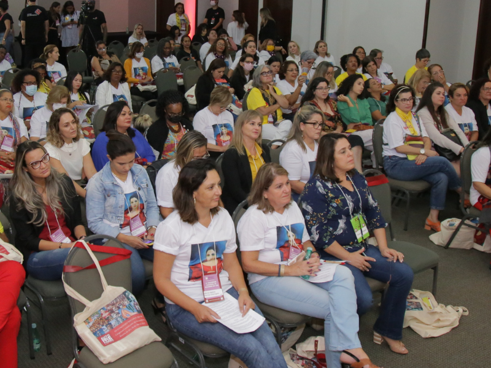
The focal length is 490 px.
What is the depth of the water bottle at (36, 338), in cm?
279.7
